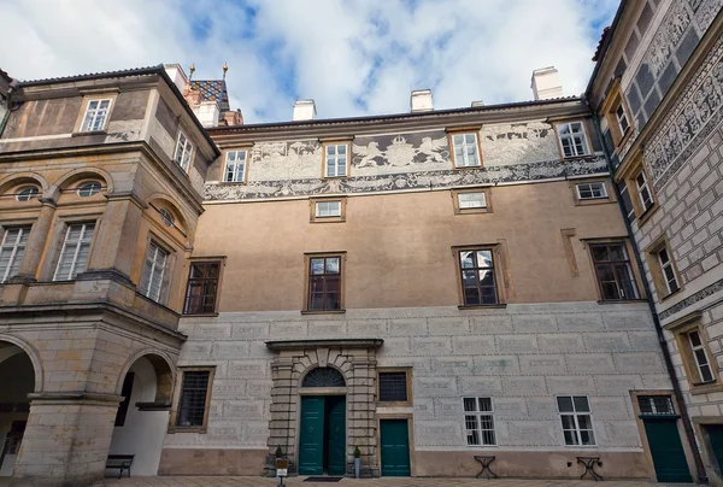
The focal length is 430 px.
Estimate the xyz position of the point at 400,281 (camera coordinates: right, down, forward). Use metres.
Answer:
(1.19, 1.15, 13.03)

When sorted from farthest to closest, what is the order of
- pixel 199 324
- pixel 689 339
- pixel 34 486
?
1. pixel 199 324
2. pixel 689 339
3. pixel 34 486

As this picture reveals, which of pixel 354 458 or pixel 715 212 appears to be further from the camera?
pixel 354 458

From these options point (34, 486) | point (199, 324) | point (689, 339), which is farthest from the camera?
point (199, 324)

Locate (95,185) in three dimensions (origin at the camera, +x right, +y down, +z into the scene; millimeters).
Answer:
(-7333, -1613, 11828)

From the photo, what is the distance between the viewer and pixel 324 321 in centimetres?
1279

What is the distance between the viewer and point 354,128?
15.5m

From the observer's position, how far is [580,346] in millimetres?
11680

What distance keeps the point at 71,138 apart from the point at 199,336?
6.86 meters

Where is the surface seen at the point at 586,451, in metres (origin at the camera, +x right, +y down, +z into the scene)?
(5.60, 5.18, 10.67)

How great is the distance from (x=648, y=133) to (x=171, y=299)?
14.3m

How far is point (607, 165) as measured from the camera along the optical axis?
539 inches

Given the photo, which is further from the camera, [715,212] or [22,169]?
[22,169]

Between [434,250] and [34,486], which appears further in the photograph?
[434,250]

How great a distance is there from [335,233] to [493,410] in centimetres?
694

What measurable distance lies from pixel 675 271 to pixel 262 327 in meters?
11.3

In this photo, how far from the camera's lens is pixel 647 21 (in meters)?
11.1

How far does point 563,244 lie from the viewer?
12844 millimetres

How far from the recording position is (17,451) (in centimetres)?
1220

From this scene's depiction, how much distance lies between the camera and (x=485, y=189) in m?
13.9

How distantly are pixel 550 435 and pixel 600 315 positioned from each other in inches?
141

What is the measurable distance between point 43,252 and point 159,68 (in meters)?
6.03

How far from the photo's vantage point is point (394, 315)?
12625 mm
